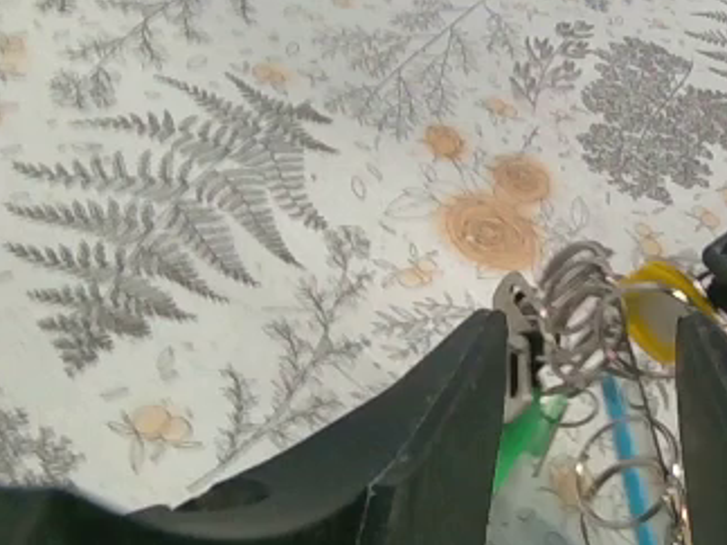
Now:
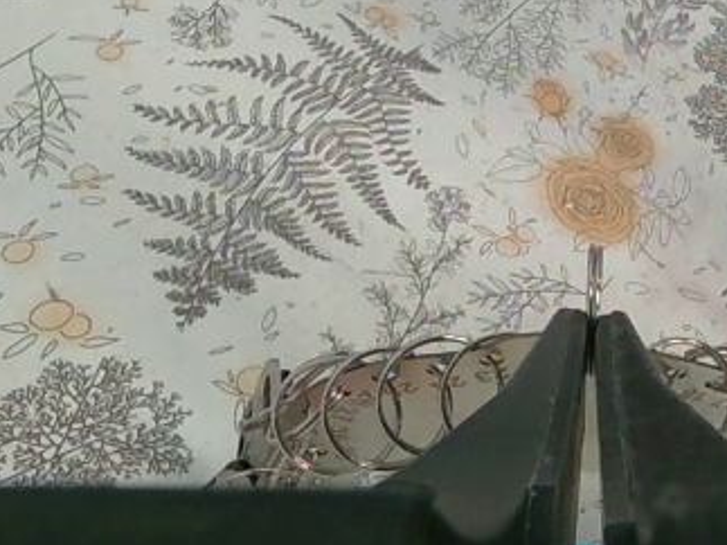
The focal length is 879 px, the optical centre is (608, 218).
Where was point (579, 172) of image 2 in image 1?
[477, 207]
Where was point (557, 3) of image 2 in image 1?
[444, 56]
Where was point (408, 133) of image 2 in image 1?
[302, 179]
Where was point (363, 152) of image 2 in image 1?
[257, 197]
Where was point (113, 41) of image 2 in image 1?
out of view
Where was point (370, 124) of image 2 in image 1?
[263, 172]
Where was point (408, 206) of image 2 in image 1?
[306, 245]
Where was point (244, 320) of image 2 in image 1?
[138, 362]
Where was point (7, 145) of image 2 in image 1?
out of view
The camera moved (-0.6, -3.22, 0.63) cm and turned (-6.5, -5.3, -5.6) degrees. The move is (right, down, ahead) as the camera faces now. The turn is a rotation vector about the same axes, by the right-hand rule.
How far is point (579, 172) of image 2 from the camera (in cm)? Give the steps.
Same point in image 1: (477, 207)
Lens distortion: small
With the camera's turn undone = (477, 207) rotated by (6.5, 5.3, 5.6) degrees = (565, 99)
Parallax in y = 99 - 172 = -73 px
Pixels from centre = 99 - 218 = -119 px
Depth = (focal length * move down - pixels from centre * move ahead) / parallax = (879 * (-3.22) - (-119) * 0.63) / (-73) = (-2830.38 - (-74.97)) / (-73) = -2755.41 / (-73) = 37.7 cm
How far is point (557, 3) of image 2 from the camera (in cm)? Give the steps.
Same point in image 1: (444, 56)
Lens distortion: small
With the camera's turn undone = (444, 56) rotated by (6.5, 5.3, 5.6) degrees = (545, -59)
Parallax in y = -59 - 3 = -62 px
Pixels from centre = -59 - 218 = -277 px
Depth = (focal length * move down - pixels from centre * move ahead) / parallax = (879 * (-3.22) - (-277) * 0.63) / (-62) = (-2830.38 - (-174.51)) / (-62) = -2655.87 / (-62) = 42.8 cm
